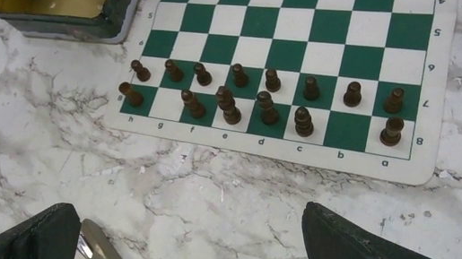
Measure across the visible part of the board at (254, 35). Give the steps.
Actual span: about 33.7 cm
Edges: (138, 18), (448, 66)
Span in pixels = sqrt((448 - 138)^2 + (66 - 18)^2) = 314 px
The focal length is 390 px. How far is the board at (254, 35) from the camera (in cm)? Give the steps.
Distance from the camera = focal length * actual span / span in pixels = 390 * 33.7 / 314 = 41.9 cm
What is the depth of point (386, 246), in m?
0.10
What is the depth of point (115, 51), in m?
0.47
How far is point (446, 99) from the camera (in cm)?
34.4
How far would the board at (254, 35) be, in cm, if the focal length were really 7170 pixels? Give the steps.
Distance from the camera = focal length * actual span / span in pixels = 7170 * 33.7 / 314 = 769.5 cm
